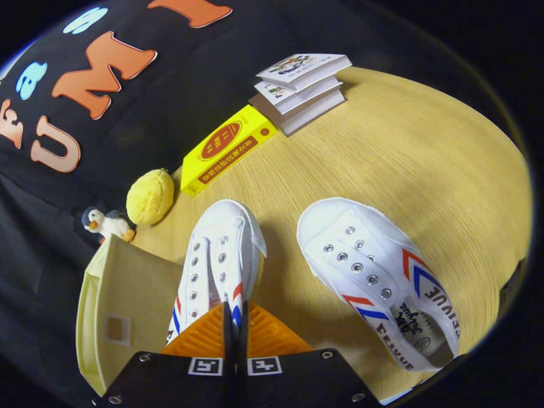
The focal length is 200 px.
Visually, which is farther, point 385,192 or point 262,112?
point 262,112

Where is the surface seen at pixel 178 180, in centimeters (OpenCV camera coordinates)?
(-30.7, -9.6, 62.8)

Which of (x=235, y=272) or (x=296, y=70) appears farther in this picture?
(x=296, y=70)

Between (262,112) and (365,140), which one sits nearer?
(365,140)

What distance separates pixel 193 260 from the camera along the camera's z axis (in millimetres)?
175

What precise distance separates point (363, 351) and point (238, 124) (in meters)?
0.556

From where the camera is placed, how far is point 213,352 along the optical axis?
7.2 centimetres

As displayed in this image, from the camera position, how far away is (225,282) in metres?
0.143

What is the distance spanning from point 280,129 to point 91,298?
53.6cm

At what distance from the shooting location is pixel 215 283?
0.149 meters

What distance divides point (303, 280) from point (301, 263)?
25mm

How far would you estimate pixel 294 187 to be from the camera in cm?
32.2

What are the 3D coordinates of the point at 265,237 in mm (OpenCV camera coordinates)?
(-9, 55, 293)

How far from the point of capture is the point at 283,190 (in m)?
0.330

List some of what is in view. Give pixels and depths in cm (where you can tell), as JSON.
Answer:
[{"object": "small penguin toy", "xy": [106, 223], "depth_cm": 55.2}, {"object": "wooden table", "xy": [421, 161]}, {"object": "yellow knobbly ball", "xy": [150, 197], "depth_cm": 46.8}, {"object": "white canvas shoe", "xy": [218, 255], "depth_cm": 16.8}, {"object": "yellow carton", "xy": [227, 149], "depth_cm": 43.8}, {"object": "cream storage box", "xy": [122, 298], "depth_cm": 14.6}]

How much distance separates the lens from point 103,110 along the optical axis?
472 mm

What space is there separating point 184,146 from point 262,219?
567 millimetres

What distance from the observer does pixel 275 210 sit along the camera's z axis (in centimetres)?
31.5
